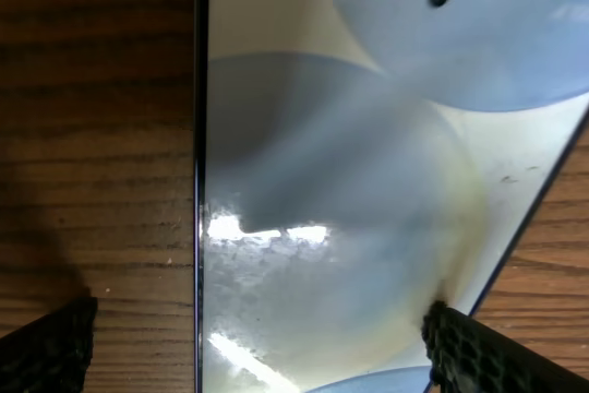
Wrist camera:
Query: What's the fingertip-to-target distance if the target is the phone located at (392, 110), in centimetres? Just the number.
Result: 6.2
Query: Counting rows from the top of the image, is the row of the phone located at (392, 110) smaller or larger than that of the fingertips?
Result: smaller
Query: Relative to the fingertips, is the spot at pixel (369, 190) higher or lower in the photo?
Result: higher
